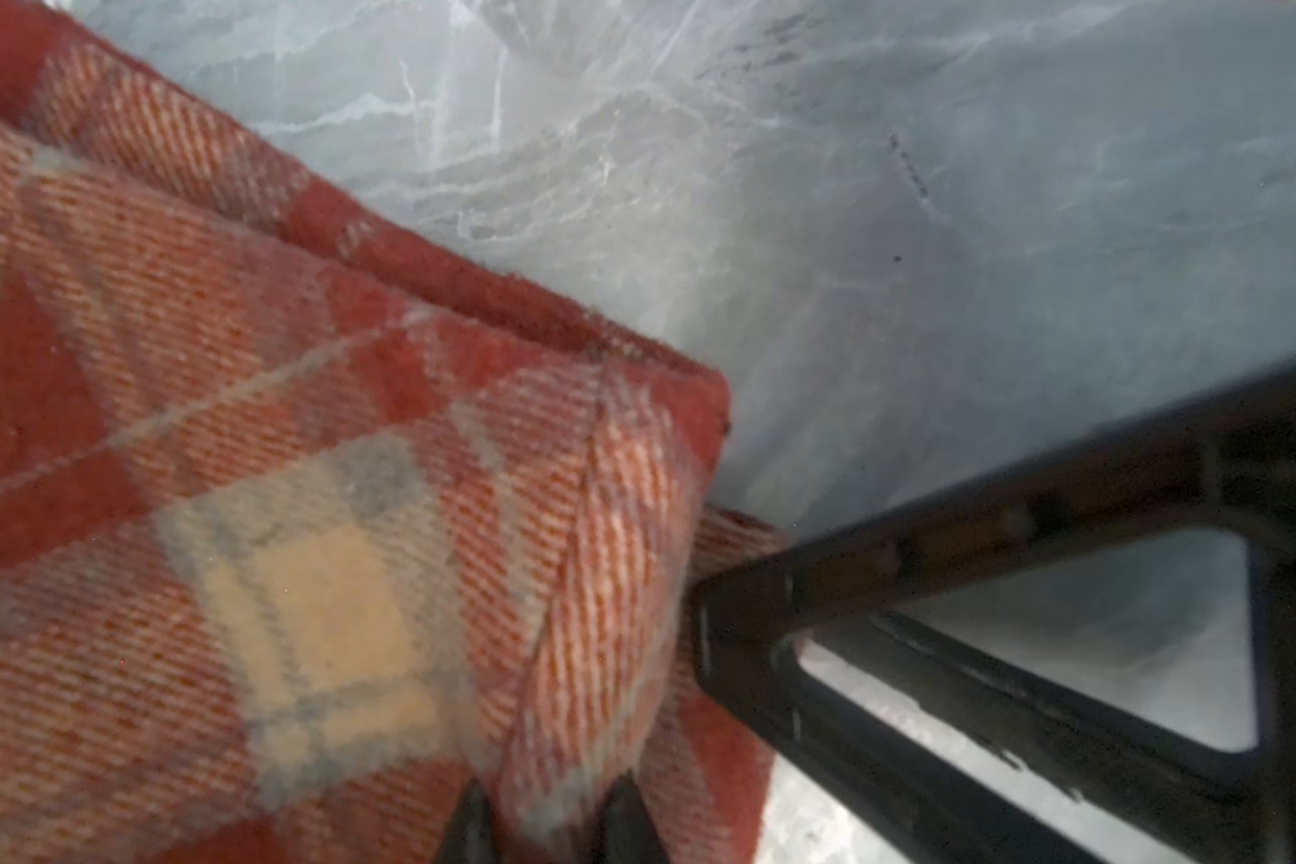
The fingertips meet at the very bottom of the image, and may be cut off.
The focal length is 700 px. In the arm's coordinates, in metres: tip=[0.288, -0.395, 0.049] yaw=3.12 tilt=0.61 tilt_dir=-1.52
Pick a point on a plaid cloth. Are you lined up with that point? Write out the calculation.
Plaid cloth: pixel (135, 522)
Going straight down, the gripper lands at: (545, 821)
Offset right in the image ~ -0.057 m
Offset up in the image ~ 0.038 m
Image right, in the arm's axes = (cos(yaw), sin(yaw)) = (cos(3.12), sin(3.12)) = (-1.000, 0.022)
Image up, in the arm's axes = (-sin(yaw), cos(yaw)) = (-0.022, -1.000)
Move = offset right * image right + offset up * image up = -0.057 * (-1.000, 0.022) + 0.038 * (-0.022, -1.000) = (0.056, -0.039) m
New position = tip + move = (0.288, -0.395) + (0.056, -0.039) = (0.344, -0.434) m
Distance to move = sqrt(0.056**2 + (-0.039)**2) = 0.068 m
Lined up (within 0.02 m)? 0.068 >= 0.02, so no
